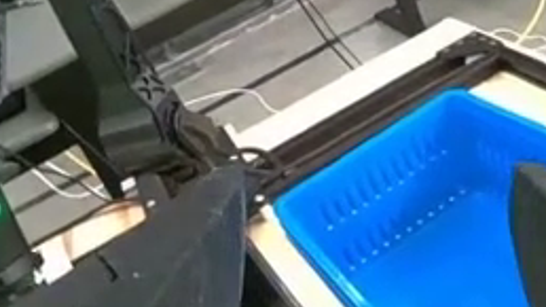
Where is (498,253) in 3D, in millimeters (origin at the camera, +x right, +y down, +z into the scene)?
(109, 47, 331)

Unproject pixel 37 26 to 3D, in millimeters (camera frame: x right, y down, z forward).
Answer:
(-425, -232, 1255)

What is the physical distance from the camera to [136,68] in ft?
2.18

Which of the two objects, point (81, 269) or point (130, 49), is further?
point (130, 49)

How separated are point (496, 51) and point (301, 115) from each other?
0.833 ft

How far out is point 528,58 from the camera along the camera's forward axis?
2.479ft

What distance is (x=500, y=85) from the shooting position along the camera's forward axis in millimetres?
757

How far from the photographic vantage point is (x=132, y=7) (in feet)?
3.88

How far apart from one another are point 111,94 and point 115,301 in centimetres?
61.6

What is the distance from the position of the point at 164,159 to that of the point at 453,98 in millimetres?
410

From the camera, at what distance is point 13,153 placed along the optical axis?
1.09m

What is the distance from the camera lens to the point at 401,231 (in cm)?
35.6

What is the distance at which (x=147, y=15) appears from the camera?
1102 millimetres

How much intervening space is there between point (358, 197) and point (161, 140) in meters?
0.36

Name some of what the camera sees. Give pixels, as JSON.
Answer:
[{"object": "blue basket", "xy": [498, 246]}]

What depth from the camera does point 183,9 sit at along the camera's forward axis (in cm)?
111.1
